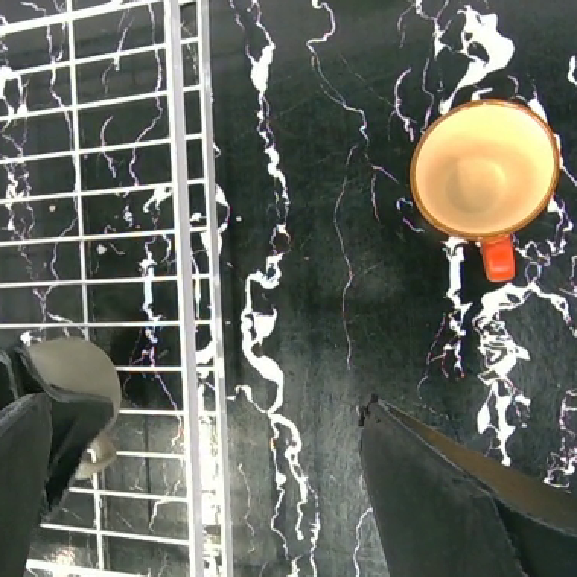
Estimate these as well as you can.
Prompt: Suppose someone pokes the orange-red cup so it slides left in the picture; does it go toward the centre or away from the centre of the frame?
Response: toward the centre

Prompt: If you stood in front of the camera facing into its lens, which hand would be on the side of the orange-red cup: right or left?
Response: left

